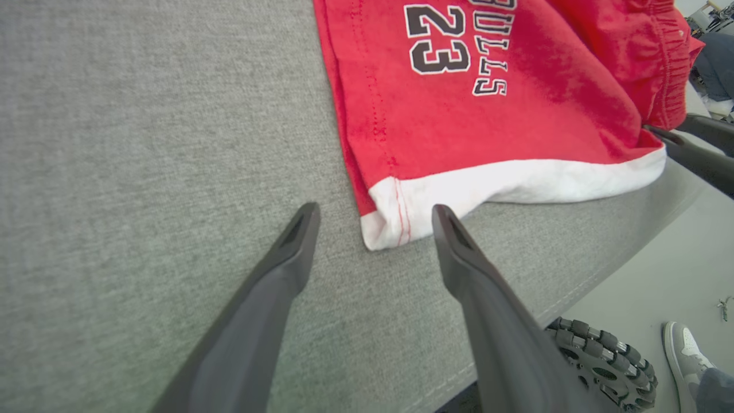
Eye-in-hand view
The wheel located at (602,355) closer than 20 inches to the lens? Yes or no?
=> yes
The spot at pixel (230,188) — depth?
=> Relative to the camera, the spot at pixel (230,188) sits at a depth of 3.6 inches.
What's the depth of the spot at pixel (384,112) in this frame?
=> The spot at pixel (384,112) has a depth from the camera of 4.8 inches.
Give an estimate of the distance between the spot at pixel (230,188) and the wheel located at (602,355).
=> Measured point to point, the spot at pixel (230,188) and the wheel located at (602,355) are 18.8 inches apart.
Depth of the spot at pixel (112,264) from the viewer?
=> In camera coordinates, the spot at pixel (112,264) has a depth of 3.0 inches.
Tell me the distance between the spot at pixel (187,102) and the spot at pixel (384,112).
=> A straight line from the spot at pixel (187,102) to the spot at pixel (384,112) would be 2.9 inches long.
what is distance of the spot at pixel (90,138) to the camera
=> The z-distance from the camera to the spot at pixel (90,138) is 3.2 inches.
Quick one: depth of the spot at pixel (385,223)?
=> From the viewpoint of this photo, the spot at pixel (385,223) is 4.2 inches away.
